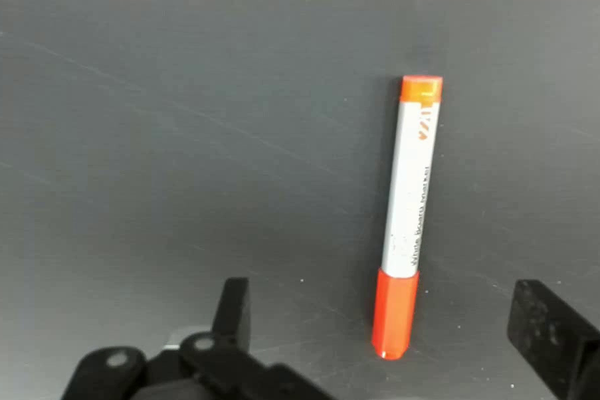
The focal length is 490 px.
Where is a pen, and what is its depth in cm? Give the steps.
Location: (406, 215)
Endpoints: (388, 360), (423, 75)
Span in the image = sqrt((423 - 388)^2 + (360 - 75)^2) = 287 px
Actual span ≈ 14.0 cm
Distance = focal length * actual span / span in the image = 490 * 14.0 / 287 = 23.9 cm
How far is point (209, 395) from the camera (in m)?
0.110
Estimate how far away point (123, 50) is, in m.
0.215
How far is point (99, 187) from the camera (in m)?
0.242
